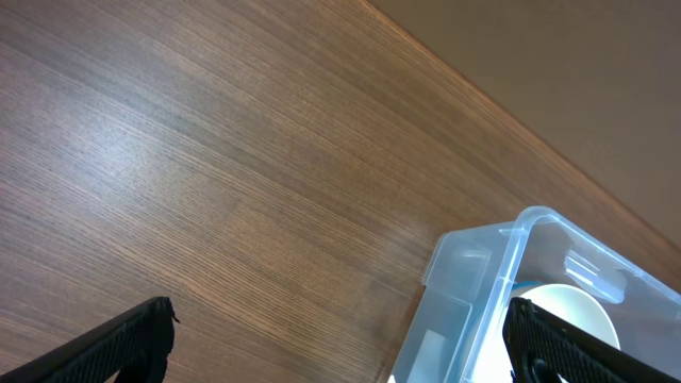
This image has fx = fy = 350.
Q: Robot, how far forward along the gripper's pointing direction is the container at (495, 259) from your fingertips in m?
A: ~0.161 m
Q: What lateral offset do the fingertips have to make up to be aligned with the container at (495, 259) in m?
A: Right 0.127 m
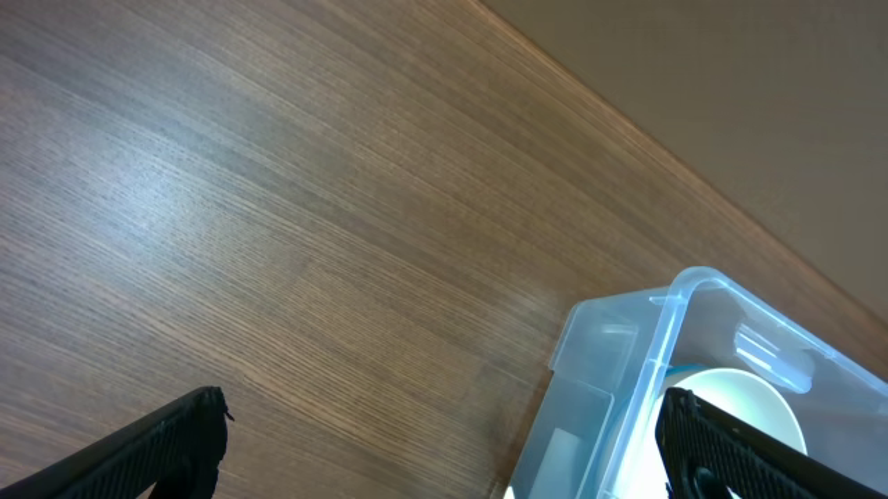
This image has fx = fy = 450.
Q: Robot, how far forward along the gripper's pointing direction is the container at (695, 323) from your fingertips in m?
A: ~0.209 m
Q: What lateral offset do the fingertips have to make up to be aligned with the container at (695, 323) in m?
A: Right 0.189 m
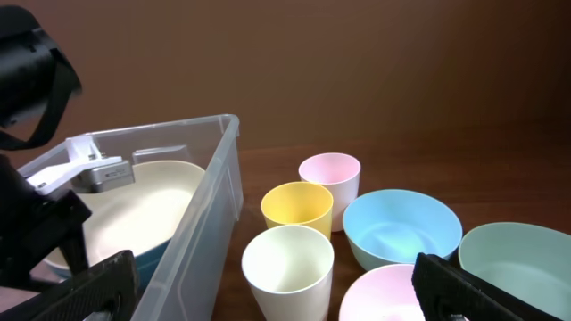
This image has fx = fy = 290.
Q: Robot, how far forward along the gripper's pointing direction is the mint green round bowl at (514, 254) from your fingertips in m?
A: ~0.153 m
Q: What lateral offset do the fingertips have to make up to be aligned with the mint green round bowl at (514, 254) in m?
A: Right 0.232 m
